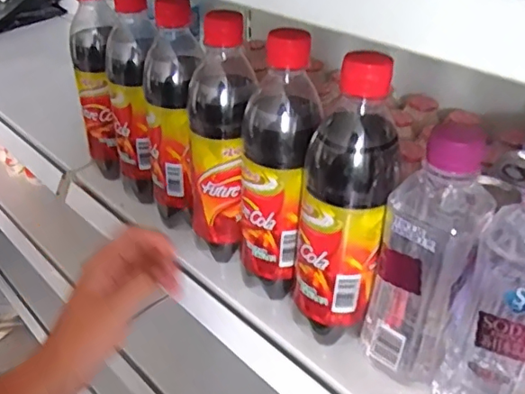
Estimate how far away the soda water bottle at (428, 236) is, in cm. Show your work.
Endpoints: (476, 125), (381, 370)
Physical size ≈ 17.4 cm
Apparent size = sqrt((476 - 381)^2 + (370 - 125)^2) = 263 px
Focal length ≈ 540 px
Depth = focal length * physical size / apparent size = 540 * 17.4 / 263 = 35.7 cm
